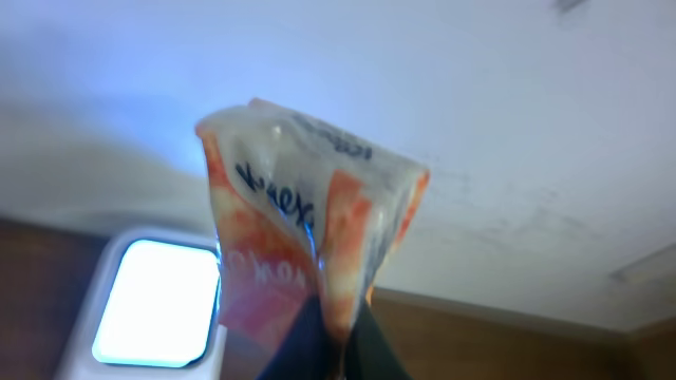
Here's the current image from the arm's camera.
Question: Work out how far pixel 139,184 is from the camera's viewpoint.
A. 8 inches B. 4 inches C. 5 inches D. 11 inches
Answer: D

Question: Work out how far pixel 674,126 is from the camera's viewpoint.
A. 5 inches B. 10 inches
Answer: B

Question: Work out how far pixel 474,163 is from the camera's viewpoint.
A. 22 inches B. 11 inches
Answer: B

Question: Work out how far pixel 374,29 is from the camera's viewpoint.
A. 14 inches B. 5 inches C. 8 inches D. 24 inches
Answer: C

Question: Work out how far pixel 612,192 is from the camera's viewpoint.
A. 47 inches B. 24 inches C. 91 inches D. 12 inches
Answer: D

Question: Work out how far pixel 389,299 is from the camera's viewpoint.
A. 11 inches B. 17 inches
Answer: B

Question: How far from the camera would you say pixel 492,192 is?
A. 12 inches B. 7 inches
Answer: A

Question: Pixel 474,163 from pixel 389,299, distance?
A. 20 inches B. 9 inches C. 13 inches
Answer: B

